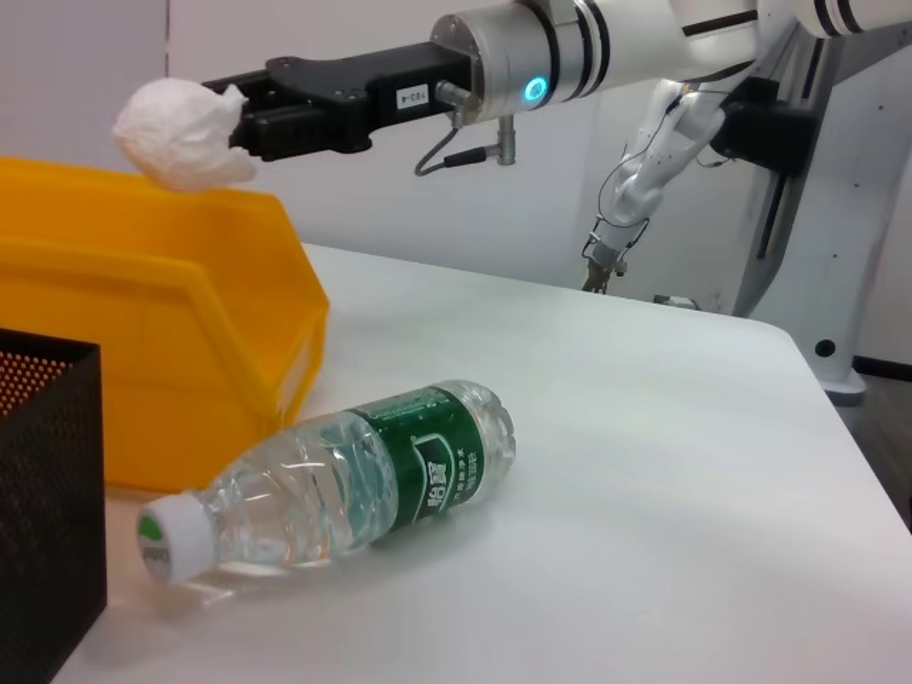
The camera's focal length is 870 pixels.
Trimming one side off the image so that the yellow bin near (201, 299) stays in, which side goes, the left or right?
right

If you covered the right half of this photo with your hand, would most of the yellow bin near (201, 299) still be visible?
yes

